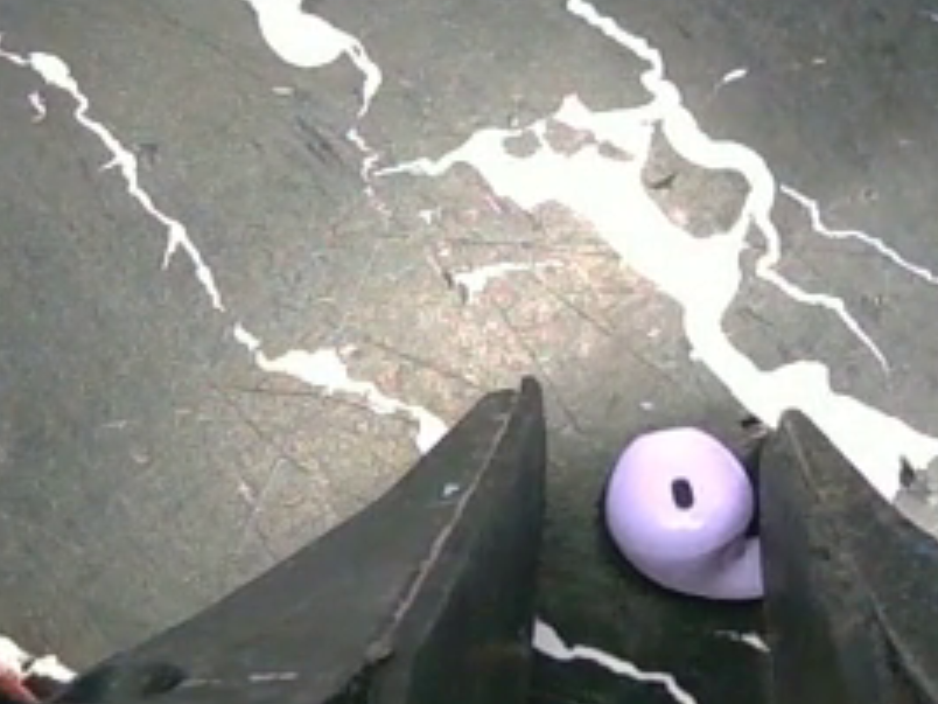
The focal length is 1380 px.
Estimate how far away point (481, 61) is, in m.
0.158
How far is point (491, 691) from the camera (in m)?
0.102
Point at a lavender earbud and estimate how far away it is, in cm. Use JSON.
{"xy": [677, 499], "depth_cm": 14.6}
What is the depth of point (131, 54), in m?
0.154
